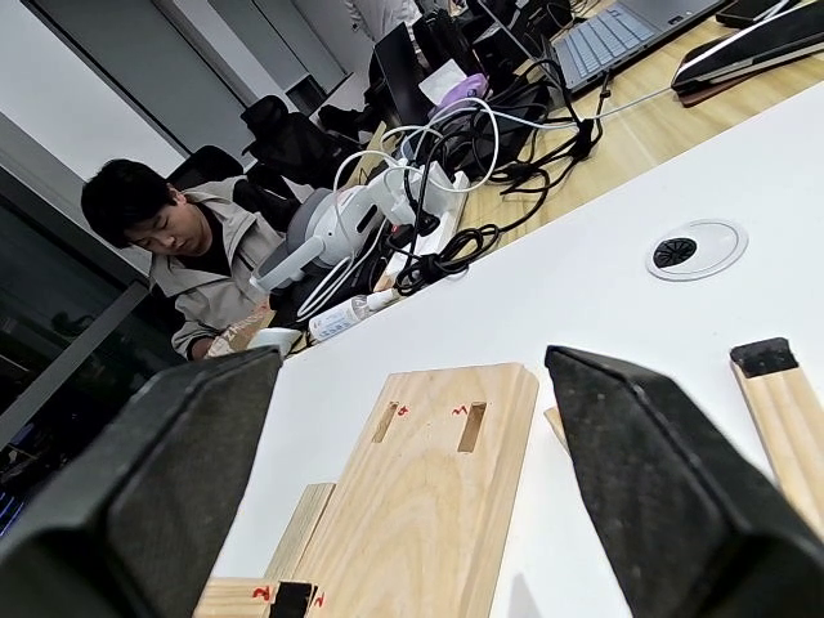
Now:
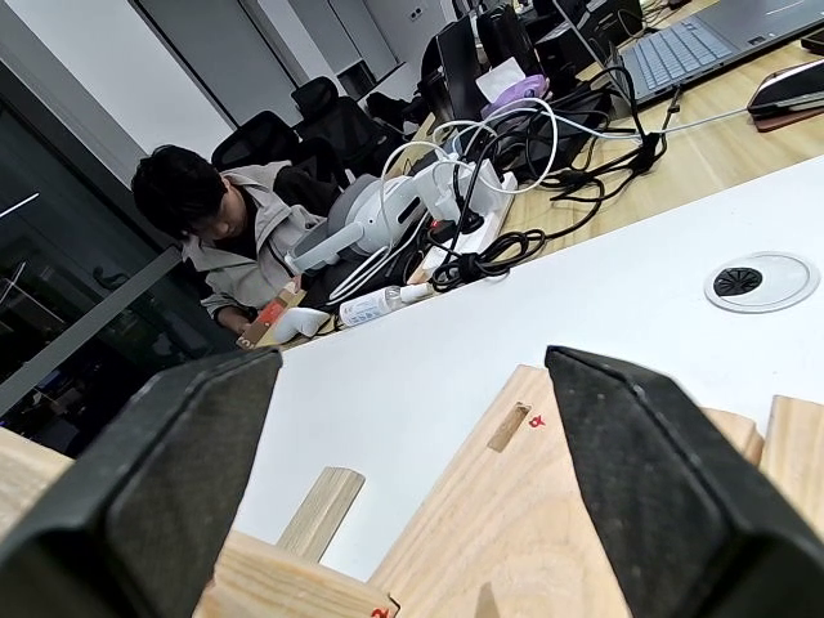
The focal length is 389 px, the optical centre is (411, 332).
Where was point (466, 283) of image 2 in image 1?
[429, 284]
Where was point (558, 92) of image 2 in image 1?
[497, 88]
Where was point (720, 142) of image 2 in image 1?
[650, 121]
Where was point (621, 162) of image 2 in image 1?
[562, 151]
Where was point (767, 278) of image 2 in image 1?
[701, 246]
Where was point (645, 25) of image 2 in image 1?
[574, 15]
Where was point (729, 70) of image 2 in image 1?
[653, 51]
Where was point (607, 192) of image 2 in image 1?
[551, 180]
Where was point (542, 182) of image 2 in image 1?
[491, 177]
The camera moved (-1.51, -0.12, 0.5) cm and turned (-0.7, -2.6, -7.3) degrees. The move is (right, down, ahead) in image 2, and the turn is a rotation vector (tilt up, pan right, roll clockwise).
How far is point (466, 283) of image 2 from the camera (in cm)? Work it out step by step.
Same point in image 1: (429, 284)
Lens distortion: small
Without the rotation = (429, 284) rotated by (0.7, 2.6, 7.3) degrees = (453, 283)
Disparity in x = 453 − 466 = -13 px
Pixels from centre = 453 − 411 = 42 px
Depth = (focal length × move right − pixels from centre × move ahead) ÷ disparity = (389 × (-1.51) − 42 × 0.5) ÷ (-13) = (-587.39 − 21) ÷ (-13) = -608.39 ÷ (-13) = 46.8 cm
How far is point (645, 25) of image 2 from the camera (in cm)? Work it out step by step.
Same point in image 1: (574, 15)
Lens distortion: small
Without the rotation = (574, 15) rotated by (0.7, 2.6, 7.3) degrees = (638, 25)
Disparity in x = 638 − 645 = -7 px, too small to triangulate
Estimated depth ≈ 87.3 cm
